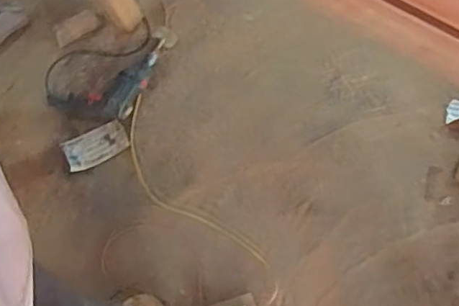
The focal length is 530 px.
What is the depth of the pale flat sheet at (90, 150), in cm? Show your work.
Opposite edges: (65, 161), (127, 134)
Actual span ≈ 19.6 cm
Span in the image = √((127 − 65)² + (161 − 134)²) = 68 px
Distance = focal length × actual span / span in the image = 530 × 19.6 / 68 = 152.8 cm
